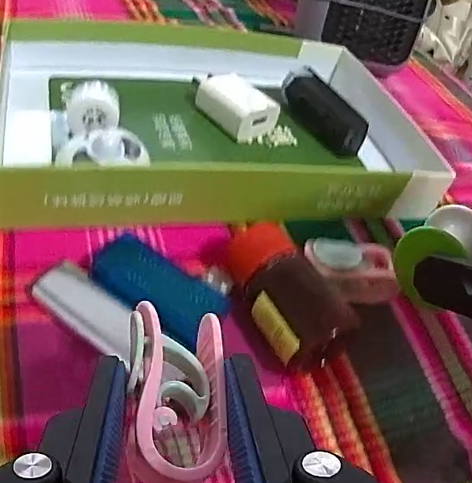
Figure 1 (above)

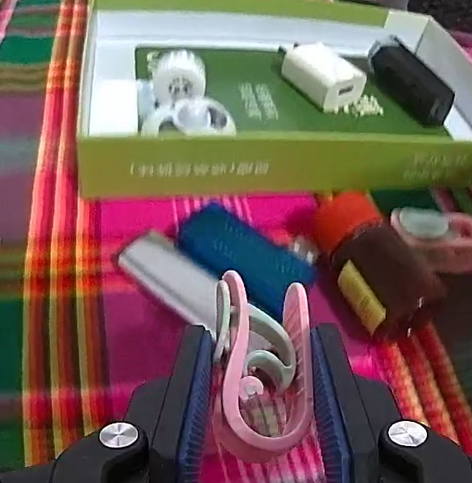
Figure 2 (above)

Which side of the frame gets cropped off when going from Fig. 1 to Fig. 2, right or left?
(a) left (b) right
(b) right
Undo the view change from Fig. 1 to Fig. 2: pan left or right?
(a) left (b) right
(b) right
